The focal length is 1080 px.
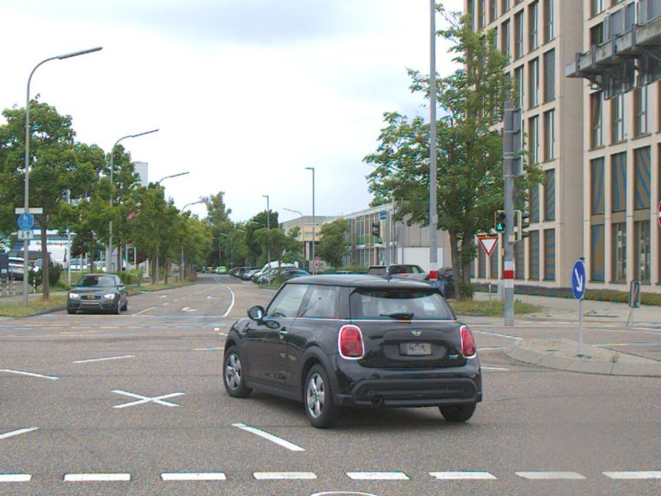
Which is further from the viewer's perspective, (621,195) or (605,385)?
(621,195)

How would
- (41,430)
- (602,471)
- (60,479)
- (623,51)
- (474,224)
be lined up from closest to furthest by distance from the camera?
(60,479) < (602,471) < (41,430) < (623,51) < (474,224)

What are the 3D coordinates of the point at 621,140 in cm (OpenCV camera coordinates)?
(1536, -542, 5837)

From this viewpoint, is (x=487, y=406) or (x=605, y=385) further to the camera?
(x=605, y=385)

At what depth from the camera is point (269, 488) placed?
751 centimetres

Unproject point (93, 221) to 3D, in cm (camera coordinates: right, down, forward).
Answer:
(-1207, -131, 5437)

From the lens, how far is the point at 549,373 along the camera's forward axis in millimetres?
15753

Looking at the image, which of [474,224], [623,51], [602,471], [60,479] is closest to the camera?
[60,479]

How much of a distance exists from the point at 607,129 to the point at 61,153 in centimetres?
3103

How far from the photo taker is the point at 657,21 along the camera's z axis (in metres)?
21.0

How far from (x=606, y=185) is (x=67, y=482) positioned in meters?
54.9

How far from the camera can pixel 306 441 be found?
31.3ft

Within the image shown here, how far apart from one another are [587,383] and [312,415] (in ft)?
16.1

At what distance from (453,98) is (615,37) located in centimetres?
2511

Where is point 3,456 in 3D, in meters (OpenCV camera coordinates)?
(-2.66, 1.62, 8.62)

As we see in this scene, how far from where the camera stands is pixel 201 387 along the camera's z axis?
1345cm

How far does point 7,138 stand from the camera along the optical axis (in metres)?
42.6

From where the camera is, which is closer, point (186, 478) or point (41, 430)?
point (186, 478)

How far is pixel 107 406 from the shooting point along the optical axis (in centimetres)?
1161

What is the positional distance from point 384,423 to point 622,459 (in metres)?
2.52

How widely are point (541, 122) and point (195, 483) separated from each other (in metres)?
63.9

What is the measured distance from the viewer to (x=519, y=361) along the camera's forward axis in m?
17.4

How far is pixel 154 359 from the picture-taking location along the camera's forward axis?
56.2ft
